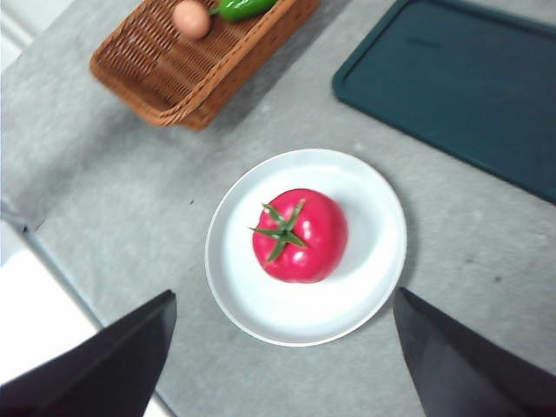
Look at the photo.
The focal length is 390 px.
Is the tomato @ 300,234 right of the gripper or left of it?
Easy: right.

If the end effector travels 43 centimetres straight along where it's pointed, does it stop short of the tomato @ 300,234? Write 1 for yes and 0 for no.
0

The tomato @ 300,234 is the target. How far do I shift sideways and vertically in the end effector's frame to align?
It's 1.1 centimetres to the right and 6.0 centimetres down.

